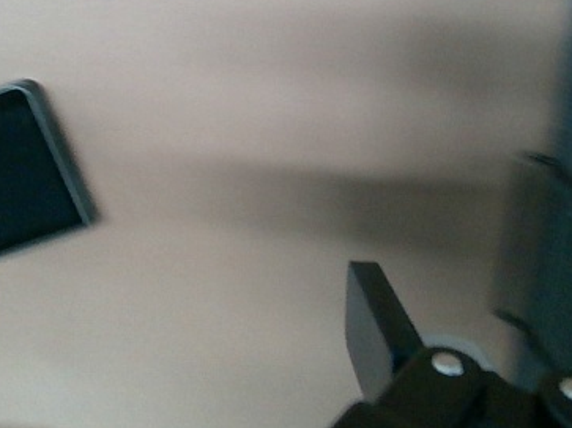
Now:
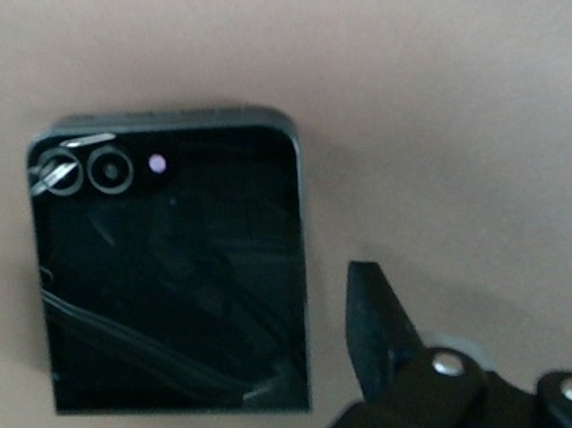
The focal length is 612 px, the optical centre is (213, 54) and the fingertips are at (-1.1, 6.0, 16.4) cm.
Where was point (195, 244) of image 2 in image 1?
out of view
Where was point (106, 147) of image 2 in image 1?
out of view
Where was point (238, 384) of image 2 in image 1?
[46, 219]
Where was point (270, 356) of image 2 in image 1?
[55, 200]
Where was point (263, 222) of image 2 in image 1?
[27, 138]
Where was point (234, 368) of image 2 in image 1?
[47, 213]
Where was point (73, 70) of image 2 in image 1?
out of view
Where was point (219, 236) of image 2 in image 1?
[11, 152]
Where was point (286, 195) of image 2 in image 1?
[32, 120]
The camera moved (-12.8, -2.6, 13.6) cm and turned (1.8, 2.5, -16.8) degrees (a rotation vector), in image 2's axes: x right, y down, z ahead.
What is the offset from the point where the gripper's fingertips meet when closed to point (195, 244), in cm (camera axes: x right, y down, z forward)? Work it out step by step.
Match in image 1: out of view, so can't triangulate
Depth by eye ≈ 15.9 cm
Right of the camera = (x - centre x) × depth / focal length = (195 - 213) × 15.9 / 612 = -0.5 cm
Down from the camera = (y - centre y) × depth / focal length = (244 - 54) × 15.9 / 612 = 4.9 cm
From the fingertips = (right, down, depth) - fingertips = (-0.5, 4.9, 15.9) - (-1.1, 6.0, 16.4) = (0.6, -1.1, -0.5) cm
If I closed now, would that point be between the fingertips? maybe
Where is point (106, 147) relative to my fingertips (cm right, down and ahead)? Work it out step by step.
Match in image 1: out of view, so can't triangulate
Depth by eye ≈ 15.7 cm
Right of the camera = (x - centre x) × depth / focal length = (106 - 213) × 15.7 / 612 = -2.7 cm
Down from the camera = (y - centre y) × depth / focal length = (147 - 54) × 15.7 / 612 = 2.4 cm
From the fingertips = (right, down, depth) - fingertips = (-2.7, 2.4, 15.7) - (-1.1, 6.0, 16.4) = (-1.6, -3.6, -0.7) cm
If I closed now, would that point be between the fingertips? no
